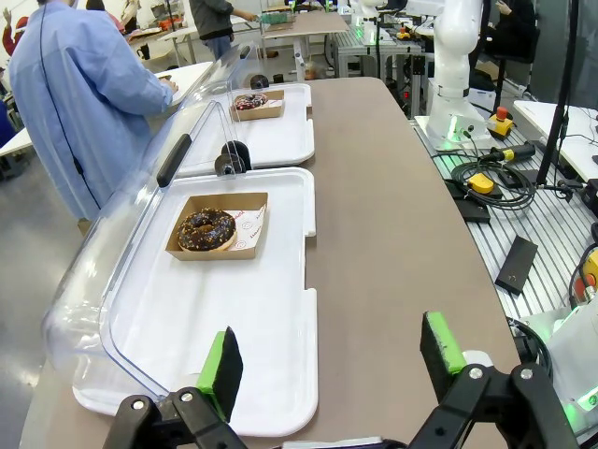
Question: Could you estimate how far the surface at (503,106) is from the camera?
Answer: 2.81 m

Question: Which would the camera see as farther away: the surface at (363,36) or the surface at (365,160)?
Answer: the surface at (363,36)

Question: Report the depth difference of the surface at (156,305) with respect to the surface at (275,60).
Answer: -2.77 m

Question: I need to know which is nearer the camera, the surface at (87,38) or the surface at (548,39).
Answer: the surface at (87,38)

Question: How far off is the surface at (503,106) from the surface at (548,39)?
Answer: 0.89 m

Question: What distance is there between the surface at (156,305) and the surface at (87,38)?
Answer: 0.62 m

